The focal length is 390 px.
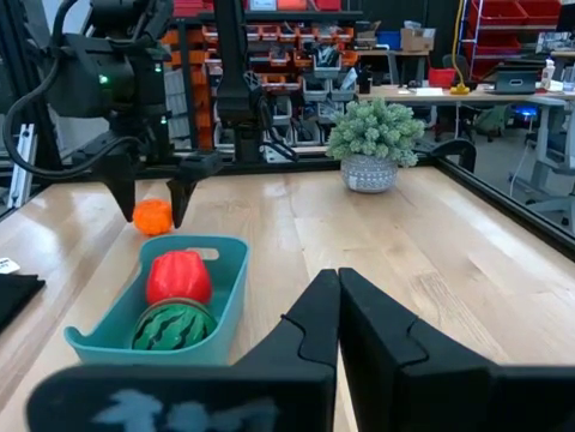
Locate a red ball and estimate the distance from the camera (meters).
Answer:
[177, 276], 0.328 meters

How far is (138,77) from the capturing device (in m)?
0.428

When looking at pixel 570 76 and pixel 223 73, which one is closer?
pixel 223 73

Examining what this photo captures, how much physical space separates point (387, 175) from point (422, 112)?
123.10 inches

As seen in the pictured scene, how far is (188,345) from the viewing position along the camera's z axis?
259 millimetres

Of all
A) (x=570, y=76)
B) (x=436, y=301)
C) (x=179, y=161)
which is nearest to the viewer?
(x=436, y=301)

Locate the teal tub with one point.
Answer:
(106, 340)

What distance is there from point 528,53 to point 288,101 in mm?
2777

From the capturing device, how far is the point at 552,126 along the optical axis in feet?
6.875

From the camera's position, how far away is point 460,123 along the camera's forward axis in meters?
3.535

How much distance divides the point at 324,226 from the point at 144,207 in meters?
0.234

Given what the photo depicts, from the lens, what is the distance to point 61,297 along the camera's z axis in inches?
15.24

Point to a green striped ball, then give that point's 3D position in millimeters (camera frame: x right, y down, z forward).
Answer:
(174, 327), at (-76, 75, 264)

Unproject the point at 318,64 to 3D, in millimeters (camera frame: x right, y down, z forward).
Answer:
(163, -805, 2059)

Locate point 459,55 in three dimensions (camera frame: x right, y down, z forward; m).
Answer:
(1.589, -1.477, 3.532)

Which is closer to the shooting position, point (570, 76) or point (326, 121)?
point (326, 121)

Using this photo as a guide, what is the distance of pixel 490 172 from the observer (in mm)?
3014

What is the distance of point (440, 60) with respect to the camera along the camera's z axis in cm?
359.5

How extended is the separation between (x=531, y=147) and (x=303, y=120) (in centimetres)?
218.4

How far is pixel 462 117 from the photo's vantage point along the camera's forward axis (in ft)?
11.485
